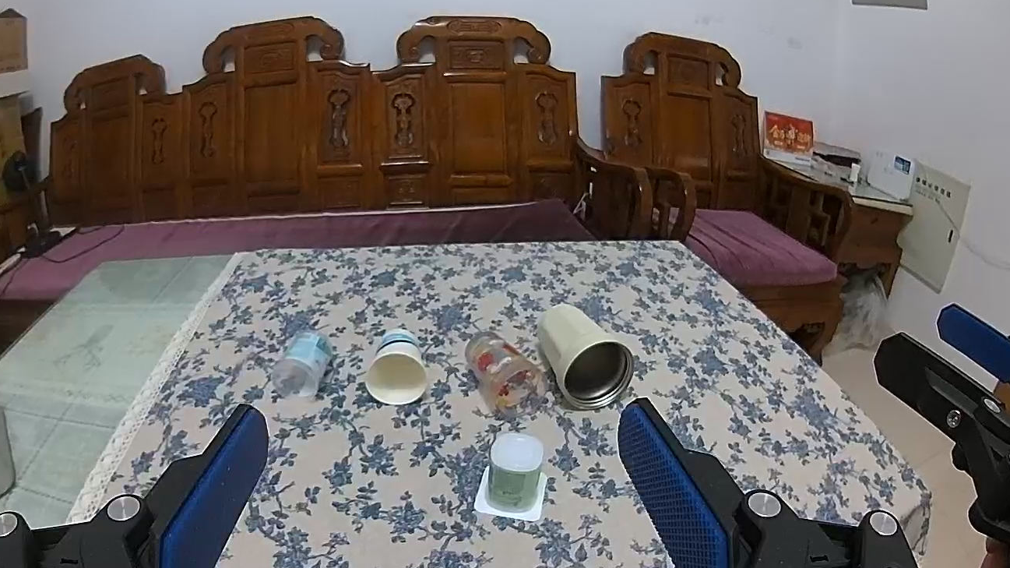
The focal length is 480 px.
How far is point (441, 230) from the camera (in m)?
1.370
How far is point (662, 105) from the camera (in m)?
1.550
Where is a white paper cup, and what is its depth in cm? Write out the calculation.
Location: (395, 378)
Edge pixels: (368, 366), (424, 366)
Span in the image = 424 - 368 = 56 px
Physical span ≈ 6.4 cm
Depth = focal length × physical span / span in the image = 480 × 6.4 / 56 = 54.9 cm
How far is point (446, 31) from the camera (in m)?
1.464
